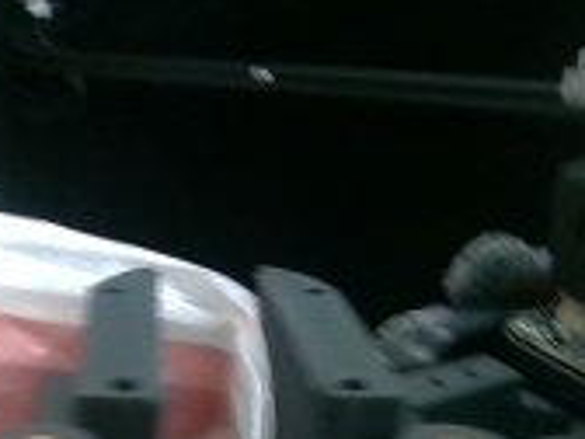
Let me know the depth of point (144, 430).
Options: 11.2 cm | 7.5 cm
7.5 cm
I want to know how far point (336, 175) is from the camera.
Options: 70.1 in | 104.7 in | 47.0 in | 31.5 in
47.0 in
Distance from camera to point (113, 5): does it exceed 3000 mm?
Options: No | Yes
No
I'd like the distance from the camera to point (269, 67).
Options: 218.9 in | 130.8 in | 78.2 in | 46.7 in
46.7 in
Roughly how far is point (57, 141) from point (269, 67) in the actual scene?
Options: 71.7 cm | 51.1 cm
51.1 cm
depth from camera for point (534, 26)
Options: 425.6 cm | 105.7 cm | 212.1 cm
105.7 cm
